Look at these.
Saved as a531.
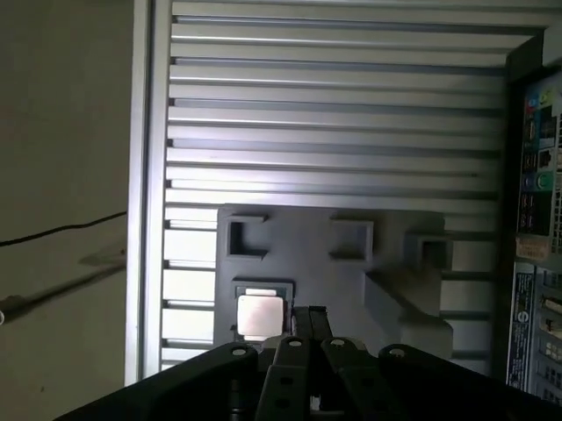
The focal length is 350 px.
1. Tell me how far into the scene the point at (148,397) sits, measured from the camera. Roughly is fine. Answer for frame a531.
84 millimeters or so.
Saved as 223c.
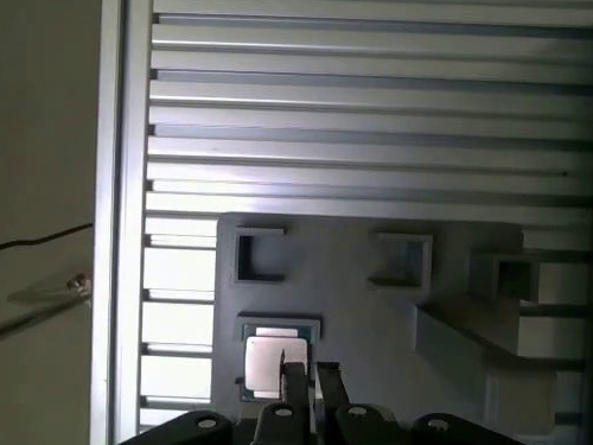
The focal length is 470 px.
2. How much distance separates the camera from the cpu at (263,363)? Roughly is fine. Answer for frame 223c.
About 315 millimeters from the camera.
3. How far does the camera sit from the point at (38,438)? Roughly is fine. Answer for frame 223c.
Estimated at 1147 millimeters.
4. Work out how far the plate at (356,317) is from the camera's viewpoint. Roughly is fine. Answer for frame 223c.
The plate at (356,317) sits about 333 millimeters away.
